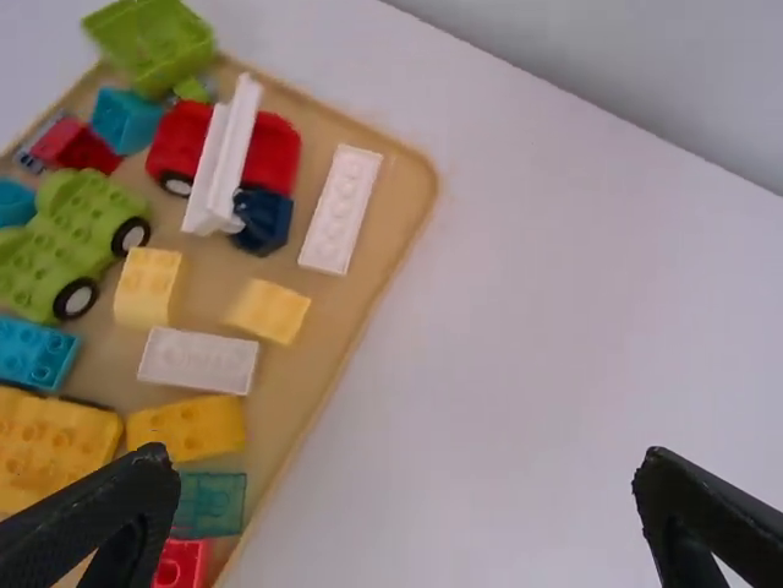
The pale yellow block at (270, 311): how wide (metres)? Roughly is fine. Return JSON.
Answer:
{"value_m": 0.04}
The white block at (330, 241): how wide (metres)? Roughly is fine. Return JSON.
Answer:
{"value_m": 0.03}
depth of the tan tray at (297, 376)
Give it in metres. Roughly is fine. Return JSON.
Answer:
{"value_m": 0.30}
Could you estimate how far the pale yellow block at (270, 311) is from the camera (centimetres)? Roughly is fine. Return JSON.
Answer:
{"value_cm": 29}
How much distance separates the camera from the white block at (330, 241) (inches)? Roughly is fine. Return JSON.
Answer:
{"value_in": 13}
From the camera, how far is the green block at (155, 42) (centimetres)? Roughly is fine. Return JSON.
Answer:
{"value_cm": 33}
